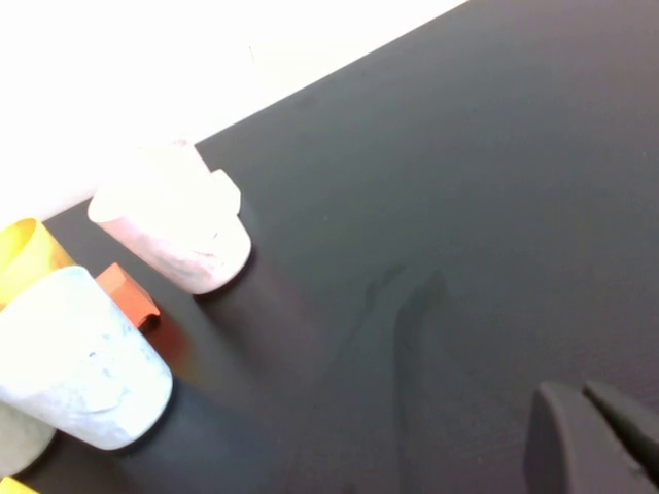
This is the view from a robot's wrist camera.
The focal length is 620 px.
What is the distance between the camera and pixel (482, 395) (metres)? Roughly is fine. Pixel (482, 395) sits about 0.23 m away.
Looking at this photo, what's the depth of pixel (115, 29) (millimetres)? 537 mm from the camera.
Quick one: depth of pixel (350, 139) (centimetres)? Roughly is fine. That's 41 cm.
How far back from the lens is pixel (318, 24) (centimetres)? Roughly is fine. Roughly 52 cm.
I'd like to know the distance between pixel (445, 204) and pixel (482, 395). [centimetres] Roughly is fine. Straight line: 11 cm.
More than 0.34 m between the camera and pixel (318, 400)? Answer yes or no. No
